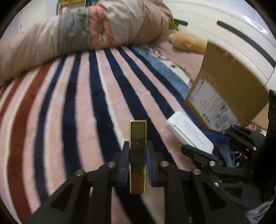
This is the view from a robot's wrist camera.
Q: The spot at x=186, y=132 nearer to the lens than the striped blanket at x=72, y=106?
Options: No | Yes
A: Yes
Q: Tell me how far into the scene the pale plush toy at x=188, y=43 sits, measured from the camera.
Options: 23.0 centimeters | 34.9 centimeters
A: 34.9 centimeters
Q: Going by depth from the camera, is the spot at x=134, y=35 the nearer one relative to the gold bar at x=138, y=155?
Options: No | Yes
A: No
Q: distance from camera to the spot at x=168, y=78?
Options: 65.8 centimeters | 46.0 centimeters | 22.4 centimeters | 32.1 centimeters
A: 32.1 centimeters
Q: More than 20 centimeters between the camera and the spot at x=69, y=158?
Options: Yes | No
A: No
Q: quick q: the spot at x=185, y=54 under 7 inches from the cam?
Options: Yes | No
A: No
